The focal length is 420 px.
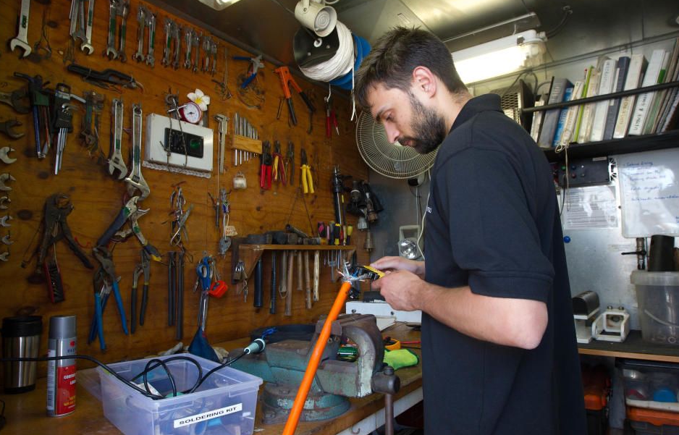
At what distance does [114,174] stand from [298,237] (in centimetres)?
99

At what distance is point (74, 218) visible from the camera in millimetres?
1540

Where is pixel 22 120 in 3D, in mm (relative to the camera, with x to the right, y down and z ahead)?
(-1087, -332, 1423)

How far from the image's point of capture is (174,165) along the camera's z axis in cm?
185

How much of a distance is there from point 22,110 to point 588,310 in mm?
2550

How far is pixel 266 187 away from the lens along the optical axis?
7.71 feet

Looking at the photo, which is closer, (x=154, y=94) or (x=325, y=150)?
(x=154, y=94)

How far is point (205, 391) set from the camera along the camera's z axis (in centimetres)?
92

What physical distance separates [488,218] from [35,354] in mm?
1343

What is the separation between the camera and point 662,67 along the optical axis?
7.37 ft

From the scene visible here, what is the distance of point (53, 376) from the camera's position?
3.54 feet

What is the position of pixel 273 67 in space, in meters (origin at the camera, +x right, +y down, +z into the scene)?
(-0.39, -0.89, 2.50)

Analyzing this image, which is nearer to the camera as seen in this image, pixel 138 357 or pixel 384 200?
pixel 138 357

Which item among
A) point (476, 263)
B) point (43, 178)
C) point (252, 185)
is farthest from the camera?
point (252, 185)

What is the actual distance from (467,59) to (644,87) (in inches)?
35.7

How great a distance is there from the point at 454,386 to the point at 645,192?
7.42ft

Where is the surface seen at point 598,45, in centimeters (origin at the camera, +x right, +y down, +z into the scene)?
(155, -103, 255)

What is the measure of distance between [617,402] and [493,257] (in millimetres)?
2385

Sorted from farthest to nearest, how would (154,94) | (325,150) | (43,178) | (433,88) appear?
(325,150) > (154,94) > (43,178) > (433,88)

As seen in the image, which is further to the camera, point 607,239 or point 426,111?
point 607,239

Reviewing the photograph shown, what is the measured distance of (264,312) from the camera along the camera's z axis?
2.30 metres

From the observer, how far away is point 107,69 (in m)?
1.66

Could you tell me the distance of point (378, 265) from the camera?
4.05 ft
